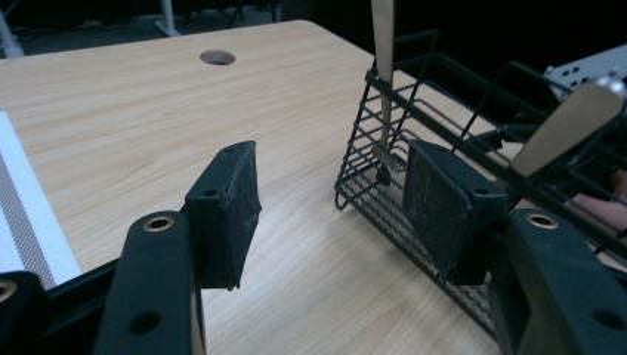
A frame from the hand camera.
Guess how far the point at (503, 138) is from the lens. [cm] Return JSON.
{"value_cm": 35.8}
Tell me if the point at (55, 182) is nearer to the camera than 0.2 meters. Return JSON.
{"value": false}
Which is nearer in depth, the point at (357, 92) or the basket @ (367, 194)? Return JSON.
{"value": "basket @ (367, 194)"}
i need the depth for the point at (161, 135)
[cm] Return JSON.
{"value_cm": 32.0}
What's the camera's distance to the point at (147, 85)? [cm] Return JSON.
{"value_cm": 38.1}
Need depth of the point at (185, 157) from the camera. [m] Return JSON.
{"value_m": 0.304}
